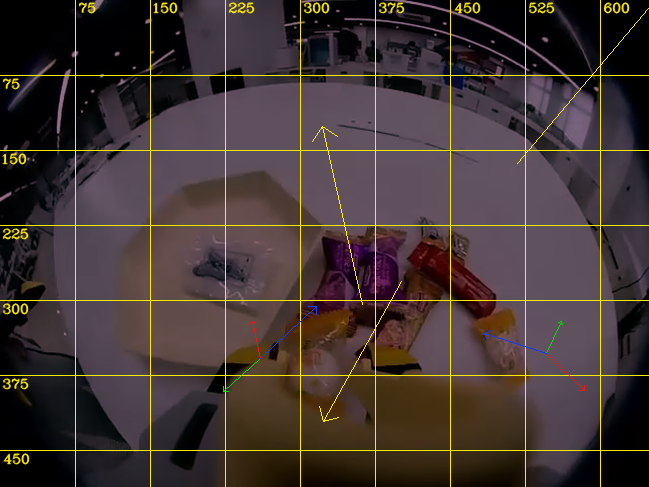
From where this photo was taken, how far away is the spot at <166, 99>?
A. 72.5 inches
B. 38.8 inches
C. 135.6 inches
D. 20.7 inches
C.
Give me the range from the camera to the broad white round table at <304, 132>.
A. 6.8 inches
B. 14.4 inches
B.
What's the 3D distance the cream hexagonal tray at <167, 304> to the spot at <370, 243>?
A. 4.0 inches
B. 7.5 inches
B.
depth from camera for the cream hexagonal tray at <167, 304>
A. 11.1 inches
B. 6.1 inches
B.
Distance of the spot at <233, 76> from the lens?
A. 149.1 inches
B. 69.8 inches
B.
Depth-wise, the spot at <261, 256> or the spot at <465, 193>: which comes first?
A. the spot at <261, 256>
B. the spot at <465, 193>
A.
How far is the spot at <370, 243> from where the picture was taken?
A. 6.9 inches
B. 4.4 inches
A.
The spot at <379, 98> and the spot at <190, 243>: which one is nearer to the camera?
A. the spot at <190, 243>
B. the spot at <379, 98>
A.
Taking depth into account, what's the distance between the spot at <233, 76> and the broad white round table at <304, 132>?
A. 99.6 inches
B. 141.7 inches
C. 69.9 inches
A.
